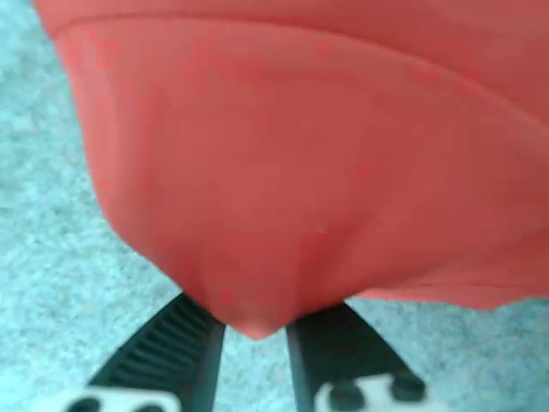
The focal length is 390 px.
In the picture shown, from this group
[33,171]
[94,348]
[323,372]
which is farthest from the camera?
[94,348]

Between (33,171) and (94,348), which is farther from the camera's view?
(94,348)

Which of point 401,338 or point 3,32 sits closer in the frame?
point 3,32

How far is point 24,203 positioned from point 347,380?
0.105 m

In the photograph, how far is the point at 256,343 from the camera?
0.144m

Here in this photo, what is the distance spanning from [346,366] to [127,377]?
4.7cm

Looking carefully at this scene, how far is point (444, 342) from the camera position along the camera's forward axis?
14.5 centimetres

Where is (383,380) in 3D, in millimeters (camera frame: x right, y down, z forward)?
(22, 35, 78)

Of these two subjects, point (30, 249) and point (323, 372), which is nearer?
point (323, 372)

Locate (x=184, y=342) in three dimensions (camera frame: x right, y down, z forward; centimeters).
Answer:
(-2.1, 3.3, 9.4)

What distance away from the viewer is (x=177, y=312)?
104 mm

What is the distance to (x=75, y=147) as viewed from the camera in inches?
4.29

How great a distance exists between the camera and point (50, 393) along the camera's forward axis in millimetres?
152

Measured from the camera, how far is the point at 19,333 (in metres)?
0.139

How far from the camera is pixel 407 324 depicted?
14.1cm

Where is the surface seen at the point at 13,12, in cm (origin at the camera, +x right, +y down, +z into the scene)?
(-6.4, -4.8, 9.5)

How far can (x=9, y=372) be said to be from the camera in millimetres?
147

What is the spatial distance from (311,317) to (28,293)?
97 mm

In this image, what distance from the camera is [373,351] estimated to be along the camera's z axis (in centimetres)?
8.8

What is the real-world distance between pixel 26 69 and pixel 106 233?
1.99 inches

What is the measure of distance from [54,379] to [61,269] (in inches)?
2.06

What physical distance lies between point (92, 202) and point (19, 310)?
0.053 meters

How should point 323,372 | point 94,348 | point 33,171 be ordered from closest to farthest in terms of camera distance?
point 323,372 < point 33,171 < point 94,348
